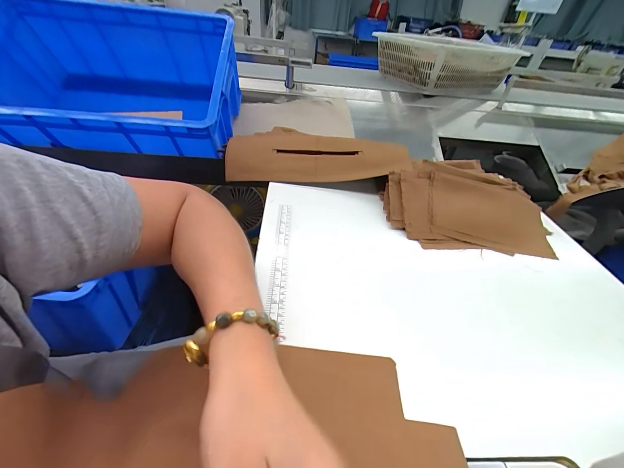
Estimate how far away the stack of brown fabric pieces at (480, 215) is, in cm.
46.7
